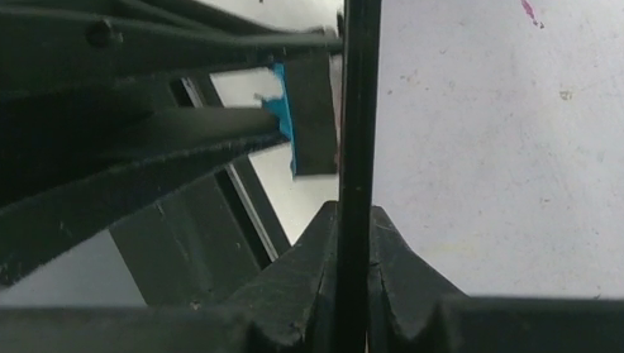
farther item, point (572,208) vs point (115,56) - Point (572,208).
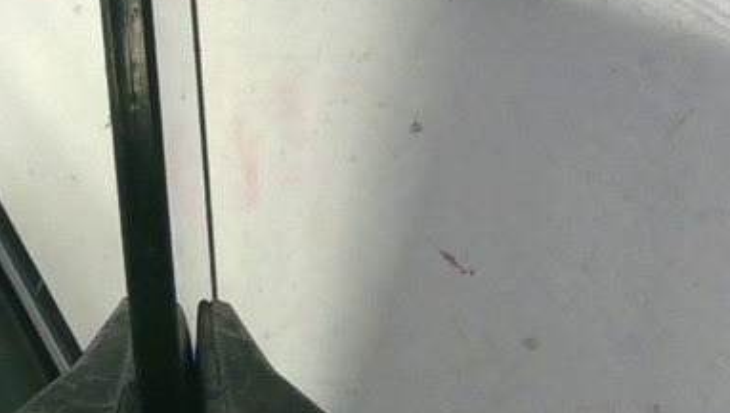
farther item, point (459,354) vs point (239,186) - Point (239,186).
